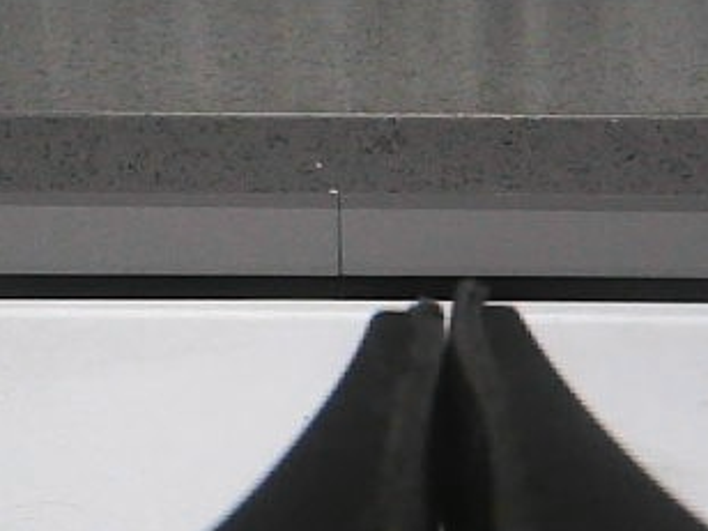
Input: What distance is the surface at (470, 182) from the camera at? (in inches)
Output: about 20.5in
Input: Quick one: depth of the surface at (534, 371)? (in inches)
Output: about 4.1in
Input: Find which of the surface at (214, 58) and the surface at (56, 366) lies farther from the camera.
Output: the surface at (214, 58)
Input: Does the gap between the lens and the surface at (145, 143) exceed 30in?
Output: no
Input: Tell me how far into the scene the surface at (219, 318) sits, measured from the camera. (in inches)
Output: about 21.4in
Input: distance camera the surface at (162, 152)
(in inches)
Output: about 20.7in
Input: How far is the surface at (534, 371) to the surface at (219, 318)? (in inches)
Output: about 17.6in
